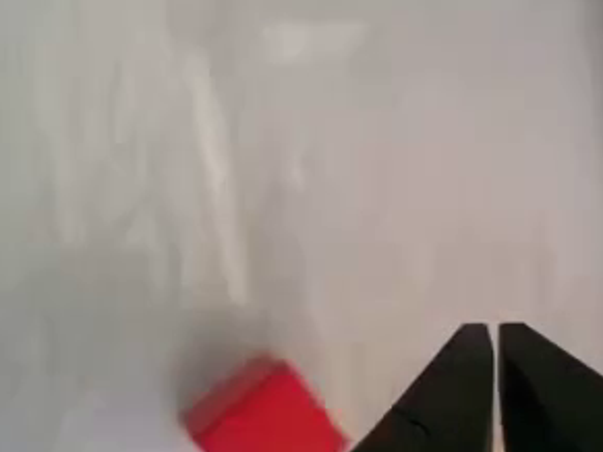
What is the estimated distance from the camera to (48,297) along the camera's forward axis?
0.639 ft

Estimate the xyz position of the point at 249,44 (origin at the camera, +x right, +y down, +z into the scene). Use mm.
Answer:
(-15, -56, 216)

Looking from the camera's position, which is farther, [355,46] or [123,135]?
[355,46]

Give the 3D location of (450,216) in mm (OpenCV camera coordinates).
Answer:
(52, -3, 229)

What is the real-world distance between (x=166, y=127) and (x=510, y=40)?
127 mm

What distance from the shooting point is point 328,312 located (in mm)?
214

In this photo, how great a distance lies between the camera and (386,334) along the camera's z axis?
0.717 feet

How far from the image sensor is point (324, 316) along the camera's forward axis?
0.702ft

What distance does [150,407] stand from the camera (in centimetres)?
19.8

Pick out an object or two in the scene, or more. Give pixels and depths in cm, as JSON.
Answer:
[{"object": "red block", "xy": [264, 428], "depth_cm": 18.6}]

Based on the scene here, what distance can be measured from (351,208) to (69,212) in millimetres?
82

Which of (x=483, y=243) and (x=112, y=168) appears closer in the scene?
(x=112, y=168)

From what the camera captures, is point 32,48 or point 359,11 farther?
point 359,11

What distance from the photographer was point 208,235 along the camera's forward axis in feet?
0.680

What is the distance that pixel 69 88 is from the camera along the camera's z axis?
20.2 cm

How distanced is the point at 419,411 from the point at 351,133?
15.8cm

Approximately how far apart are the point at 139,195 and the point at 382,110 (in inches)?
3.21

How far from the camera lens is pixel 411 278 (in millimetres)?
223
